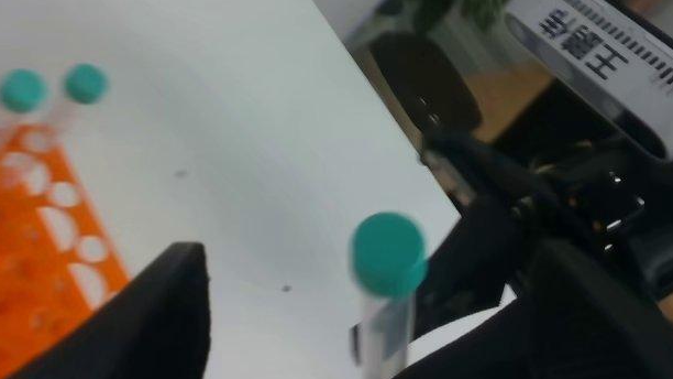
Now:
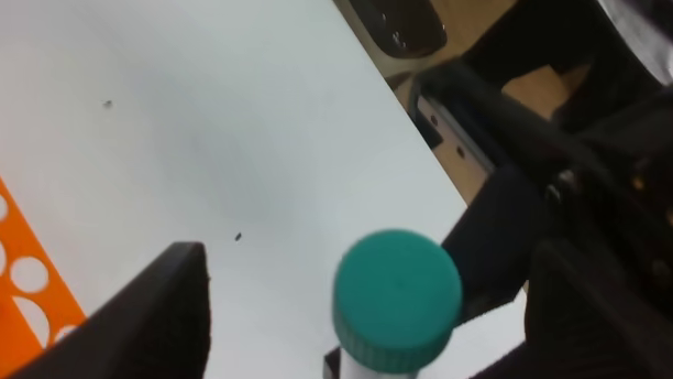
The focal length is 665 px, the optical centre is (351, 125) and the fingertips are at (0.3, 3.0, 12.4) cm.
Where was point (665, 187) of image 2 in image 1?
[594, 204]
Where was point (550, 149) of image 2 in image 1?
[514, 179]
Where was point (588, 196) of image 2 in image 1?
[545, 215]
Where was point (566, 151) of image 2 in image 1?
[527, 183]
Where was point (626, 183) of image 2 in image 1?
[565, 202]
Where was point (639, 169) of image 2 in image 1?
[573, 191]
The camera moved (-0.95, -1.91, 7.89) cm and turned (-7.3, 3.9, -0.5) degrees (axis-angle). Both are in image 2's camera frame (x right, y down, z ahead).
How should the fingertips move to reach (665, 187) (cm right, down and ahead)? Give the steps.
Match in image 1: (594, 204)
Lens distortion: small
Without the rotation = (594, 204) rotated by (7.3, -3.9, 0.5) degrees = (542, 120)
Shift in x = 542 - 665 = -123 px
Pixels from centre = 542 - 351 = 191 px
Depth = (focal length × move right - pixels from centre × move ahead) / shift = (665 × (-0.95) - 191 × 7.89) / (-123) = (-631.75 - 1506.99) / (-123) = -2138.74 / (-123) = 17.4 cm
Right of the camera = (x - centre x) × depth / focal length = (665 - 351) × 17.4 / 665 = 8.2 cm
Down from the camera = (y - centre y) × depth / focal length = (187 - 125) × 17.4 / 665 = 1.6 cm
Offset = (right, down, depth) - fingertips = (8.2, 1.6, 17.4) - (0.3, 3.0, 12.4) = (7.9, -1.4, 5.0) cm
If I closed now, would that point be between the fingertips? no
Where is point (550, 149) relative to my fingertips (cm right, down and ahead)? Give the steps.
Match in image 1: (514, 179)
Lens distortion: small
Without the rotation = (514, 179) rotated by (7.3, -3.9, 0.5) degrees = (466, 95)
Shift in x = 466 - 550 = -84 px
Pixels from centre = 466 - 351 = 115 px
Depth = (focal length × move right - pixels from centre × move ahead) / shift = (665 × (-0.95) - 115 × 7.89) / (-84) = (-631.75 - 907.35) / (-84) = -1539.1 / (-84) = 18.3 cm
Right of the camera = (x - centre x) × depth / focal length = (550 - 351) × 18.3 / 665 = 5.5 cm
Down from the camera = (y - centre y) × depth / focal length = (149 - 125) × 18.3 / 665 = 0.7 cm
Offset = (right, down, depth) - fingertips = (5.5, 0.7, 18.3) - (0.3, 3.0, 12.4) = (5.2, -2.3, 5.9) cm
If I closed now, would that point be between the fingertips? no
